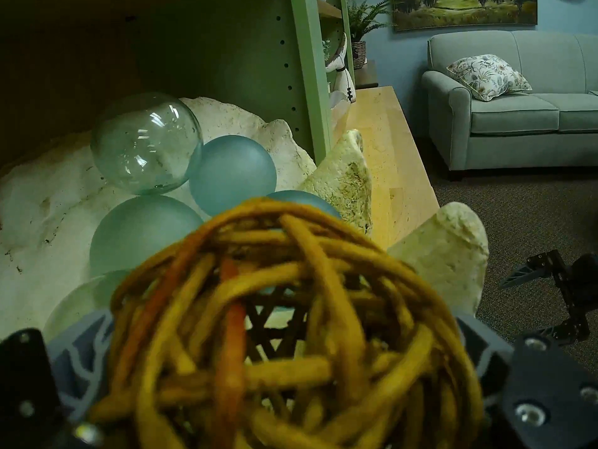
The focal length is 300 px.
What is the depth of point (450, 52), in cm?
212.4
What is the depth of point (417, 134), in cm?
270.3
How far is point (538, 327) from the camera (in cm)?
98.5
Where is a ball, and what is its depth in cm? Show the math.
Pixel: (235, 171)
Opposite edges: (190, 186), (270, 155)
Apparent size = √((270 − 190)² + (186 − 155)²) = 86 px
Actual size ≈ 8.8 cm
Depth = focal length × actual size / apparent size = 300 × 8.8 / 86 = 30.7 cm
